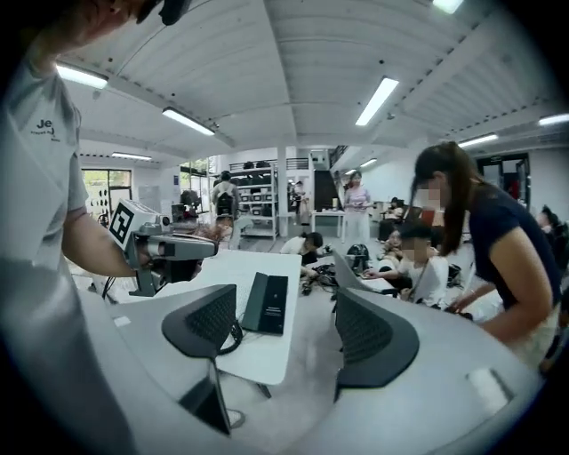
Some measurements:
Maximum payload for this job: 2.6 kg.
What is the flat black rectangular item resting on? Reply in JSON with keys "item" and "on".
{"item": "flat black rectangular item", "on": "white table"}

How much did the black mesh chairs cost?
The photo doesn't show what the chairs cost, so I can't tell.

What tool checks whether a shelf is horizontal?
A spirit level

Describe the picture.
A wide fisheye view of a bright, busy workshop-like room with several people, tables, black-backed chairs, shelves and a gripper-like device on the left.

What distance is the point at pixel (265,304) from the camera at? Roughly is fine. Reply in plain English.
0.4 m from the camera.

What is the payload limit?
The payload limit for this job is 2.6 kg.

